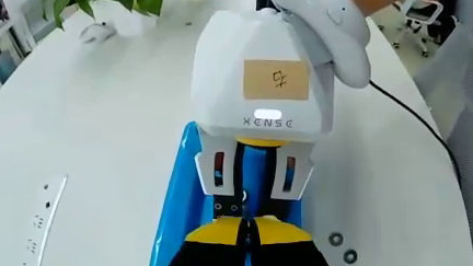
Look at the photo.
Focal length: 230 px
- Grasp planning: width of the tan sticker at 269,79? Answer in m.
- My estimate is 0.015 m.
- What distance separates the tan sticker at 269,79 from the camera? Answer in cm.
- That's 8.9 cm.
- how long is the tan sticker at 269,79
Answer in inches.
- Looks like 1.0 in.
